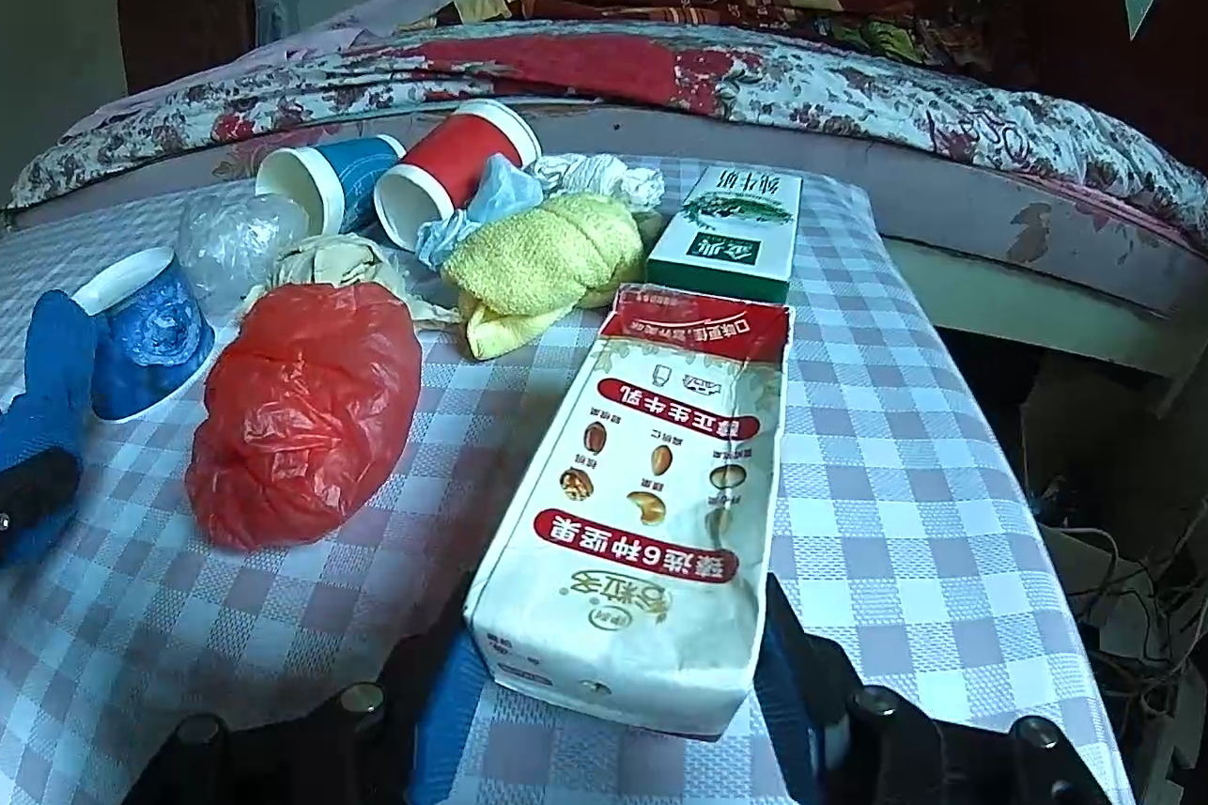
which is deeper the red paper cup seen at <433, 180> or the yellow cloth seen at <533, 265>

red paper cup

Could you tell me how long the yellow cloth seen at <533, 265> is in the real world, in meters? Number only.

0.074

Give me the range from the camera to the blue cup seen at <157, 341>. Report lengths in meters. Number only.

0.191

